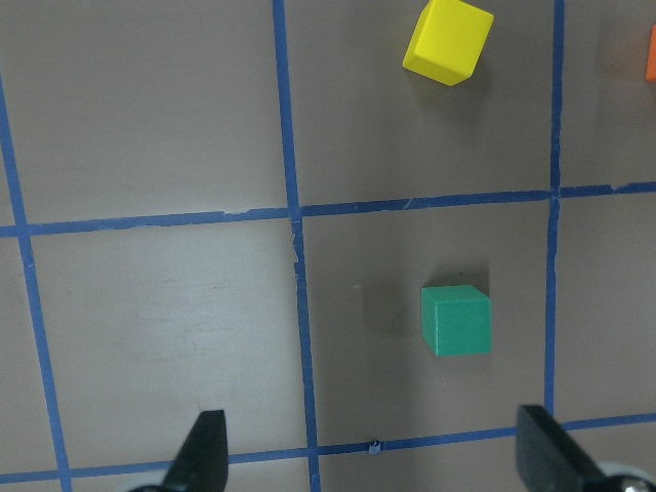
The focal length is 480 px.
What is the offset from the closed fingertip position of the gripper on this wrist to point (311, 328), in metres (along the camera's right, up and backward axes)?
(-0.031, -0.019, -0.288)

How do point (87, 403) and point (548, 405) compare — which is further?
point (548, 405)

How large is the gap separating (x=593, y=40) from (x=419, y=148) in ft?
0.592

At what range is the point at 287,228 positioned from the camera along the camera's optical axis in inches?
16.97

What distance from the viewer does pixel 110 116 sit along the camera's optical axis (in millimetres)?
405

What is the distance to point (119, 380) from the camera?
445 mm

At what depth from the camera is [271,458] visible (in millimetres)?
470

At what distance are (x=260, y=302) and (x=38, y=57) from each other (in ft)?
0.914

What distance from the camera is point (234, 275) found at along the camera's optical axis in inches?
17.13

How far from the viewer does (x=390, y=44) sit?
16.12 inches

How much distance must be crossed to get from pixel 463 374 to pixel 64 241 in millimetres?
392

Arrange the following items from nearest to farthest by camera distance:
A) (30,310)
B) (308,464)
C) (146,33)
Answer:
(146,33) < (30,310) < (308,464)

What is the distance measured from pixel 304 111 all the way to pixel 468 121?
5.77 inches

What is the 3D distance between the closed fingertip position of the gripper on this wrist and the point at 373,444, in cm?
34.0

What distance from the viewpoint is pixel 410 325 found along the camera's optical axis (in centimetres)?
45.4

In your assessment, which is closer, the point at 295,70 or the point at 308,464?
the point at 295,70

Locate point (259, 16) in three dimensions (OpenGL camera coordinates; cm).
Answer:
(-5.9, 19.4, -39.9)

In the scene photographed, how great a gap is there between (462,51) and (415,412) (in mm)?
332

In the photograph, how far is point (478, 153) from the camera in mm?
430

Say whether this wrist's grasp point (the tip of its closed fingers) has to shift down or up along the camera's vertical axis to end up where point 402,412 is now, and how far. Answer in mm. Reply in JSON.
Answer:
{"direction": "down", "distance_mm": 105}

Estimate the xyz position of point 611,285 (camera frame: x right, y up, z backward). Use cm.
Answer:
(27.2, -3.6, -46.1)

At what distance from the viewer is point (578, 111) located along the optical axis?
0.430 m

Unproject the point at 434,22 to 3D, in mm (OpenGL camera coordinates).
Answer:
(79, 172, -362)

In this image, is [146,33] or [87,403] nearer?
[146,33]

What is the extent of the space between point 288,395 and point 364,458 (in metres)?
0.103

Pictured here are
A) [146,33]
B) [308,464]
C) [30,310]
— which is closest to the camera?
[146,33]

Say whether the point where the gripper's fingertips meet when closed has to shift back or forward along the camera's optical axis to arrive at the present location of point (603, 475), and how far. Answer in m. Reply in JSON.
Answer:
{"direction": "back", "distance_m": 0.049}
